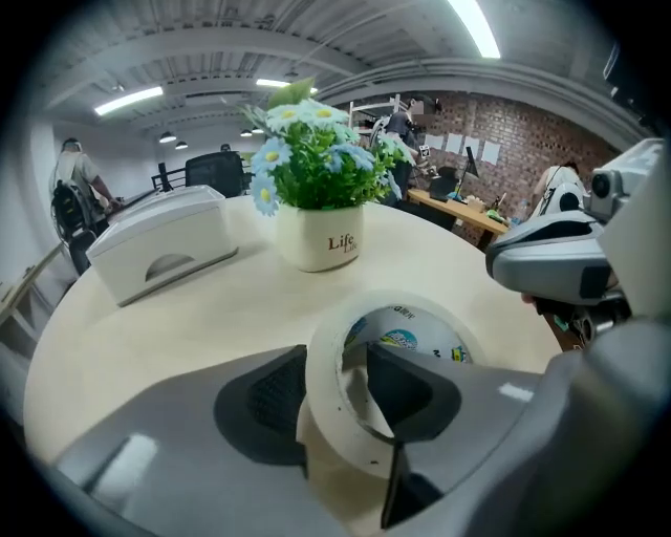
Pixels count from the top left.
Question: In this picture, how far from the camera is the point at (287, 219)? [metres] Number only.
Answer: 0.170

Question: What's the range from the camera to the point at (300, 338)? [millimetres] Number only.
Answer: 130

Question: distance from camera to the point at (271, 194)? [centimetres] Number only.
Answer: 11.8

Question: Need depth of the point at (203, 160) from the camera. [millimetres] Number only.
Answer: 874

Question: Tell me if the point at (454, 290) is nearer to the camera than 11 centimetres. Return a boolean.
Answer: false

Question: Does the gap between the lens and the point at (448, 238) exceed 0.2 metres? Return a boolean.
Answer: true

